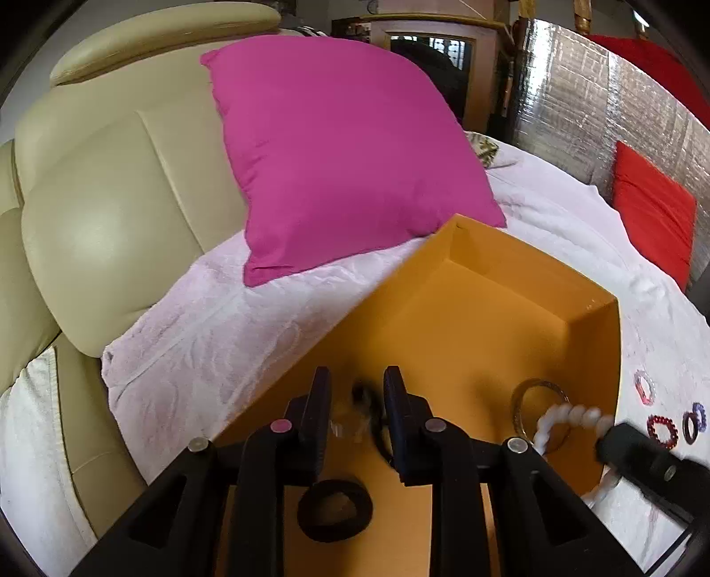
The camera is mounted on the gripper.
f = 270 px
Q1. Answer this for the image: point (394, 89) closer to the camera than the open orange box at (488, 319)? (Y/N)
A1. N

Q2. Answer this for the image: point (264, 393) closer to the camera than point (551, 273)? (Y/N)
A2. Y

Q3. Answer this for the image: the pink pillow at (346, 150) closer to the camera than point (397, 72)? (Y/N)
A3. Y

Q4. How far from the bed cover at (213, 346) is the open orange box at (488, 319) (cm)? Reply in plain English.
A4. It comes to 26.0 centimetres.

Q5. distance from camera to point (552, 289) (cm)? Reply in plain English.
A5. About 22.6 centimetres from the camera.

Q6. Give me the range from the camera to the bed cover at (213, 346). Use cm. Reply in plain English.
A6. Roughly 22.8 centimetres from the viewpoint.

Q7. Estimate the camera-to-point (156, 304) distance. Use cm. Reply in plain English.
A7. The camera is 25.3 centimetres from point (156, 304).

